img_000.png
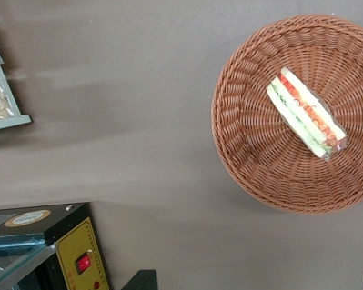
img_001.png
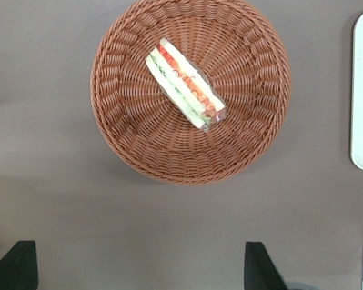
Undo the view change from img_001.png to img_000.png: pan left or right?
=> right
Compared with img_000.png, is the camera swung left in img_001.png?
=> no
